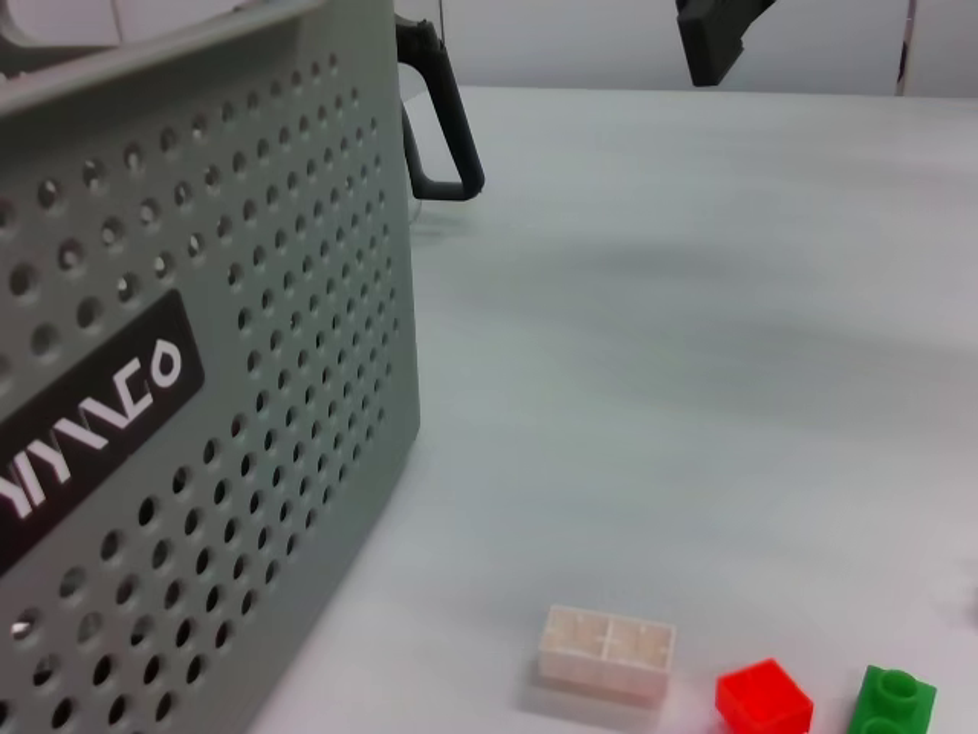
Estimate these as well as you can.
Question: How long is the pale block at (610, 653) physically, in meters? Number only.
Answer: 0.032

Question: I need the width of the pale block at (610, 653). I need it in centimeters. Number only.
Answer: 1.9

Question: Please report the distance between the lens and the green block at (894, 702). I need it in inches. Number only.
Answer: 8.4

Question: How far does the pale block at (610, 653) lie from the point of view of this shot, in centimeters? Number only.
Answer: 22.9

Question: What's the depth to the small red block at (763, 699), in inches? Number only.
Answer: 8.4

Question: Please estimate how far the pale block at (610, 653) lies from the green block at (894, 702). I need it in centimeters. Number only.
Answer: 6.4

